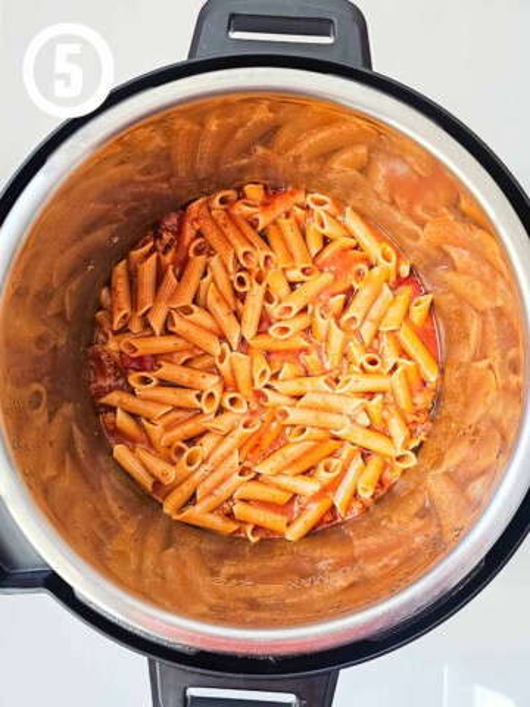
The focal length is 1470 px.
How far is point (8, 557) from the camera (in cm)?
80.9
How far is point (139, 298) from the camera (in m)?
0.906
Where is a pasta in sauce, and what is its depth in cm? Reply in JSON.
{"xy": [265, 364], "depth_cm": 91.2}
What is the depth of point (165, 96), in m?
0.774
